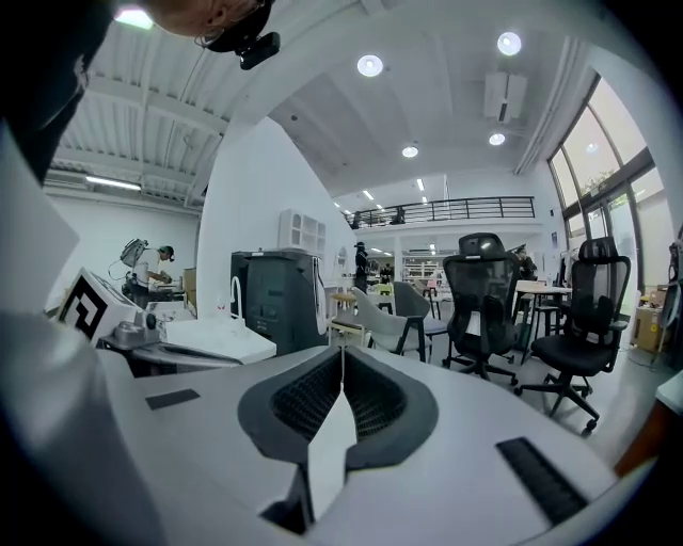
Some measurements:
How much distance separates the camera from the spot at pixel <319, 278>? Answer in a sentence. Along the camera's viewing axis, the spot at pixel <319, 278> is 5.0 feet out.
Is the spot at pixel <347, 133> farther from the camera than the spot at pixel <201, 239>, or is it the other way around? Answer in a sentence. In this photo, of the spot at pixel <347, 133> and the spot at pixel <201, 239>, the more distant one is the spot at pixel <347, 133>.
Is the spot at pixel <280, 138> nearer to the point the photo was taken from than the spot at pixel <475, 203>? yes
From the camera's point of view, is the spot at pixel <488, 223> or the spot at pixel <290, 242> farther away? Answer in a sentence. Between the spot at pixel <290, 242> and the spot at pixel <488, 223>, the greater distance from the camera belongs to the spot at pixel <488, 223>.
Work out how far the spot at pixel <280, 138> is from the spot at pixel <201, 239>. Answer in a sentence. The straight-line distance between the spot at pixel <280, 138> and the spot at pixel <201, 239> is 9.7 feet.
